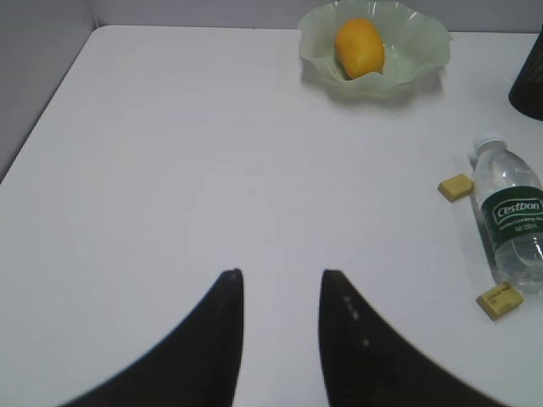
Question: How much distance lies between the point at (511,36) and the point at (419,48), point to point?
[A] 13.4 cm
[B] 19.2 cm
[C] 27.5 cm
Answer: [B]

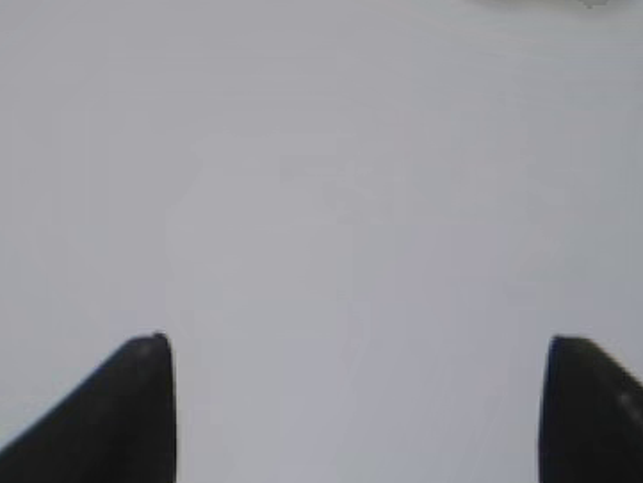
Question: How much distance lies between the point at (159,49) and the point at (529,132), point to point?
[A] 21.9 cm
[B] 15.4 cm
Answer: [A]

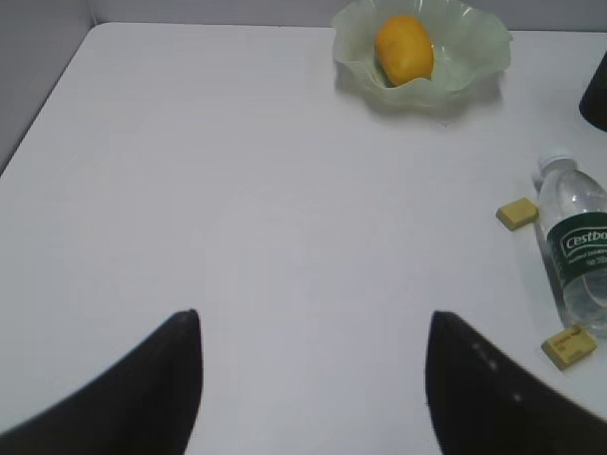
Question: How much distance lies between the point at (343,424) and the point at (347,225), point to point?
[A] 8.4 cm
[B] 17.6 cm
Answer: [B]

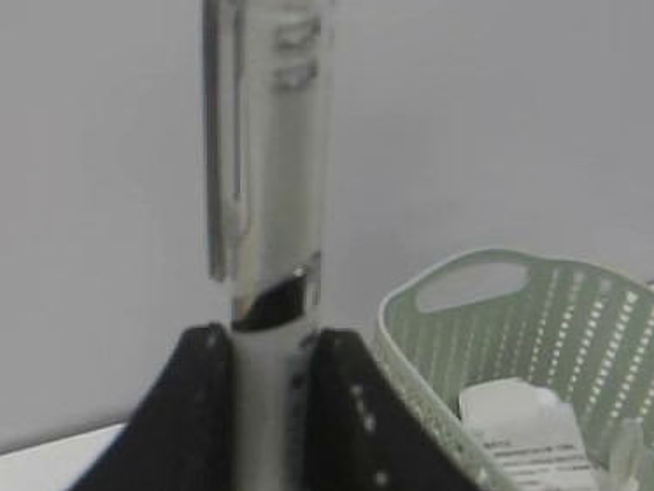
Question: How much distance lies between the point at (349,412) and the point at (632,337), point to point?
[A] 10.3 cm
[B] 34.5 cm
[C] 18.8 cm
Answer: [B]

